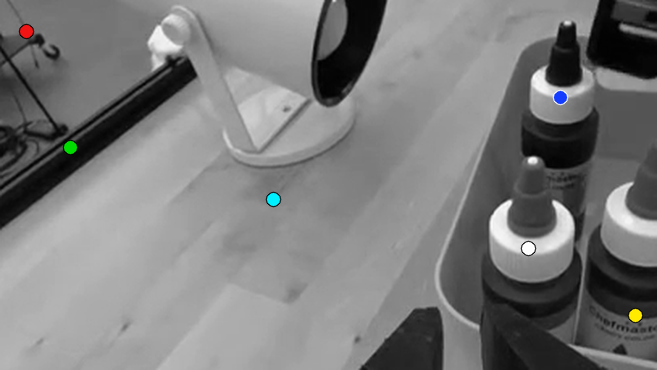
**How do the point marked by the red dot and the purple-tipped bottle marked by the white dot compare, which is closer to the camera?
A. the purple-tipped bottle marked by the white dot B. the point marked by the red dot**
A

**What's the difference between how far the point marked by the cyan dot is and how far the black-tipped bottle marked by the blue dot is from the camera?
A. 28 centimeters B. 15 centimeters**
B

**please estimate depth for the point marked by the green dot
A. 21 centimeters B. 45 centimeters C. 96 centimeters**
B

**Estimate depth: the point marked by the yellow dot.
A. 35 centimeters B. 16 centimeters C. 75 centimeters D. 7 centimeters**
B

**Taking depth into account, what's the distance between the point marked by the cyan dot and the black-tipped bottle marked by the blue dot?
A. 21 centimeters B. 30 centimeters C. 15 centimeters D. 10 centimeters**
A

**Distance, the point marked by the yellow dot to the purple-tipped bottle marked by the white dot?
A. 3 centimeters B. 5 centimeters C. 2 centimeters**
B

